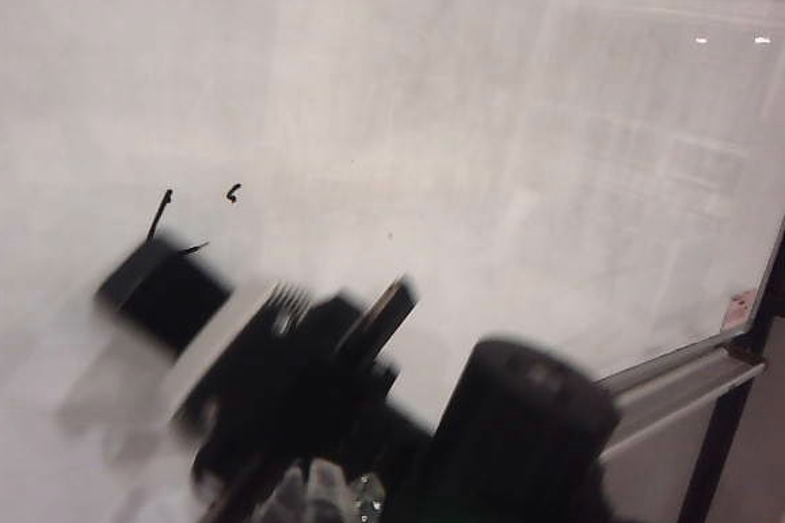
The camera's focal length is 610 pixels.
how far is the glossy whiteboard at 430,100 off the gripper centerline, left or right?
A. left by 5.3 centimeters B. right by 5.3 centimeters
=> B
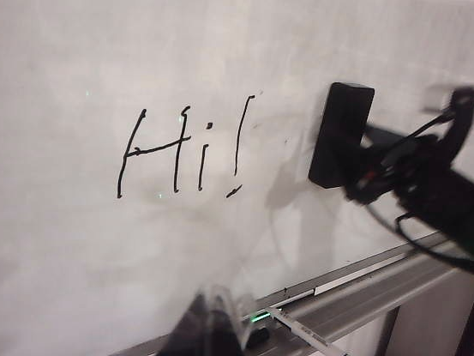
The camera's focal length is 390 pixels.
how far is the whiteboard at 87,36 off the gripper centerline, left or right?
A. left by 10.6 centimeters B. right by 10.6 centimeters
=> A
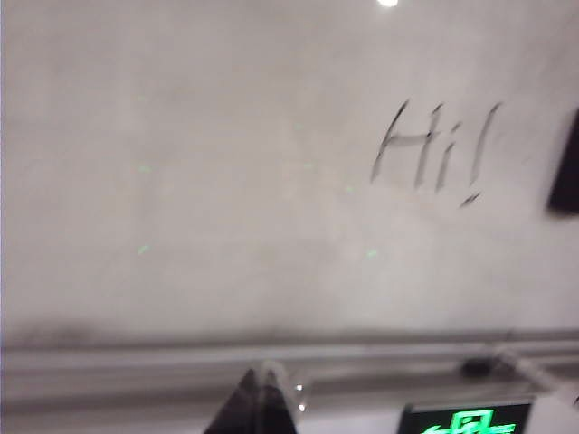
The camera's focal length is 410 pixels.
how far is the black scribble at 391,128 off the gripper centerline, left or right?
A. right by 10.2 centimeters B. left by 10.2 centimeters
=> A
